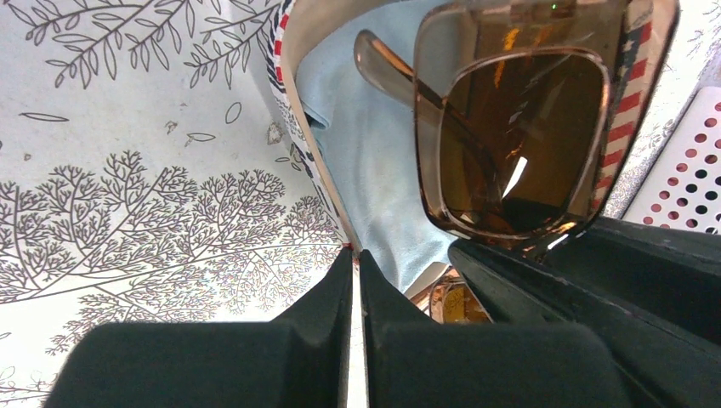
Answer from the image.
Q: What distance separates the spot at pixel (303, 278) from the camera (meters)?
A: 0.166 meters
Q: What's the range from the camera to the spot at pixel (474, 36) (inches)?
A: 2.8 inches
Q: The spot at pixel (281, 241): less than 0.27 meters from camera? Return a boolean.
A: True
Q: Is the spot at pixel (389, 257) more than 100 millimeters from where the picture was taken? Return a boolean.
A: True
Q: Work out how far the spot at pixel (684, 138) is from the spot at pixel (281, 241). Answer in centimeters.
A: 40.7 centimeters
